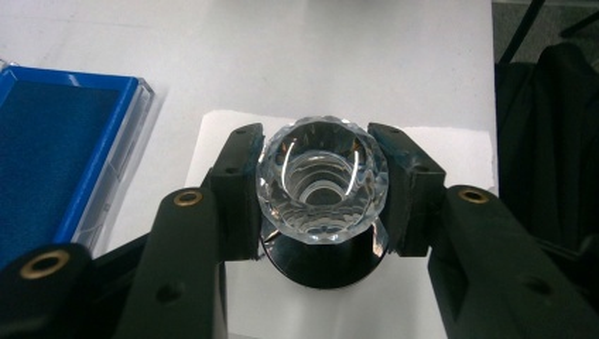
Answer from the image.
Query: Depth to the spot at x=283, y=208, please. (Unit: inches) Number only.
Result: 3.8
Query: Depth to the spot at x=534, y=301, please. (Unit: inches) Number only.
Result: 2.0
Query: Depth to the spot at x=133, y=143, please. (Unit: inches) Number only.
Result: 6.6
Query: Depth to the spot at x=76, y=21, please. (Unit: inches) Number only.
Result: 8.2
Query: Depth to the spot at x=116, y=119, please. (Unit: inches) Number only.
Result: 6.2
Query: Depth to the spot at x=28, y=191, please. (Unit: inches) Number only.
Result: 5.8
